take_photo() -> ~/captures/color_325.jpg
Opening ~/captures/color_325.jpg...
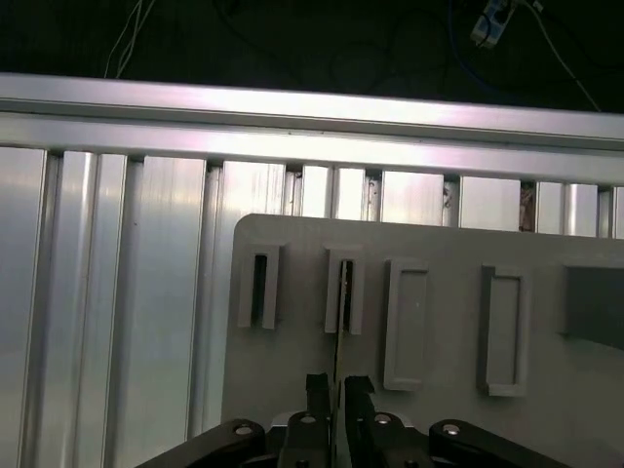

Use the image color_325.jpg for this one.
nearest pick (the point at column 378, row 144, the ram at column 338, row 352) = The ram at column 338, row 352.
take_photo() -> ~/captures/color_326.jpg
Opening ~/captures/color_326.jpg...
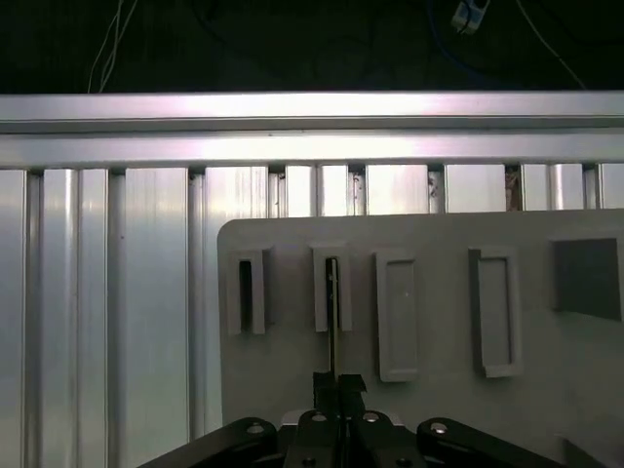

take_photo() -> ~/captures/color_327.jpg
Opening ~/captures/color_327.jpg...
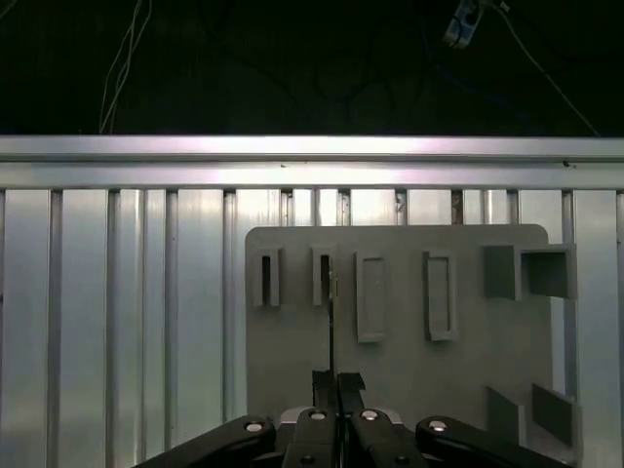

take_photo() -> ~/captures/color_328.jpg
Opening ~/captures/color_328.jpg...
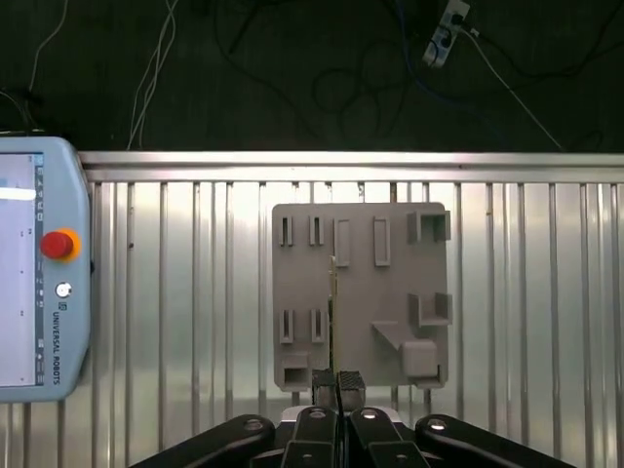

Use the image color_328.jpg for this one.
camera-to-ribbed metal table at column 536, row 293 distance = 47 centimetres.
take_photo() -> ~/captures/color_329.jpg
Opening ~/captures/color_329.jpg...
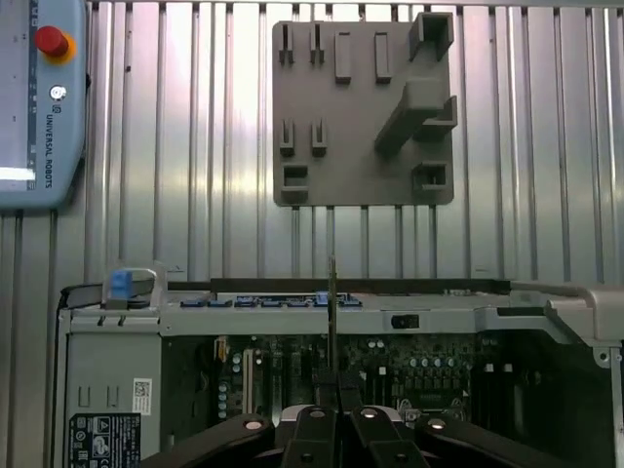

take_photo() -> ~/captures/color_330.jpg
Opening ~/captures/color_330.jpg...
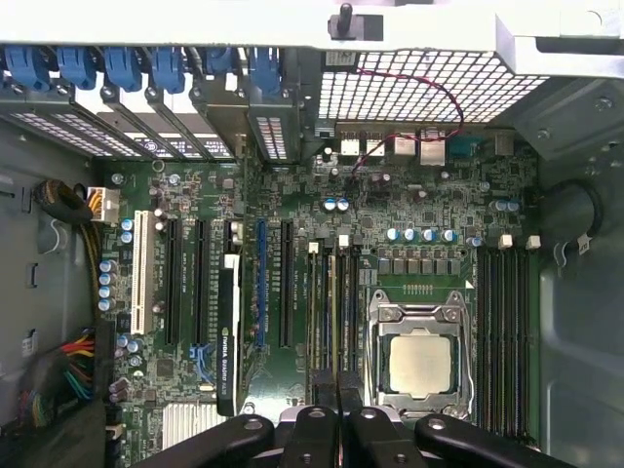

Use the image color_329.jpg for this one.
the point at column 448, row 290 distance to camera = 42 centimetres.
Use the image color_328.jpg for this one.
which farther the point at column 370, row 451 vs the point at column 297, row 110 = The point at column 297, row 110.
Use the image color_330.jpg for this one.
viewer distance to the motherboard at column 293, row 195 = 28 centimetres.
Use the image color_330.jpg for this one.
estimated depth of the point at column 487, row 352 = 28 centimetres.
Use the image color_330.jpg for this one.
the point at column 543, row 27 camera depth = 15 centimetres.
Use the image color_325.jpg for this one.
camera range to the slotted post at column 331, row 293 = 17 centimetres.
